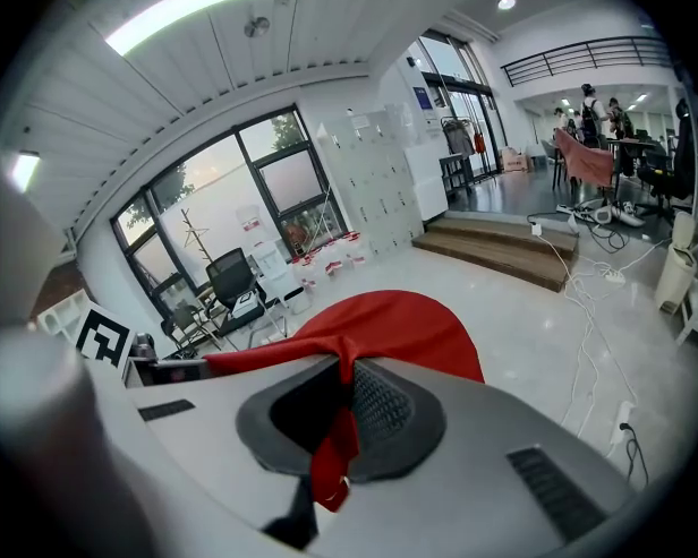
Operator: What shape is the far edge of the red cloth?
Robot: The far edge of the red cloth is rounded.
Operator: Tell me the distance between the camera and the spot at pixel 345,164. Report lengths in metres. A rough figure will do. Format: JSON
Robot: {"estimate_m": 1.7}
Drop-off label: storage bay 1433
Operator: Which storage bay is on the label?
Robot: Bay 1433
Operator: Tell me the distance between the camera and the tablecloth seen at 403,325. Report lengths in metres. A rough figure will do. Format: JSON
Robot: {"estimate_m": 0.4}
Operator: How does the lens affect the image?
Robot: Fisheye distortion with dark corners
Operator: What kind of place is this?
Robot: It is an indoor workspace with white walls, large windows and a smooth, pale floor.
